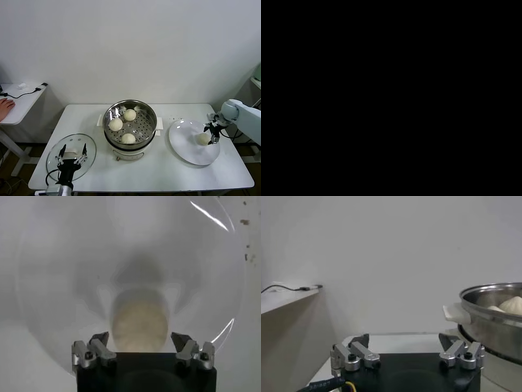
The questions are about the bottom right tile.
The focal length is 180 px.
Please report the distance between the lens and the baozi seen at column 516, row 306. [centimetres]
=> 38.1 centimetres
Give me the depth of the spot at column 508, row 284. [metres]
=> 0.447 metres
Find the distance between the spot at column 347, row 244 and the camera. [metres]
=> 0.679 metres
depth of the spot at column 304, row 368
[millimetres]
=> 815 millimetres
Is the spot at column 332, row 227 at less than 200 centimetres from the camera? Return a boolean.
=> True
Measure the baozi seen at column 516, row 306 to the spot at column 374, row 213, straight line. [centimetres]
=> 53.8 centimetres
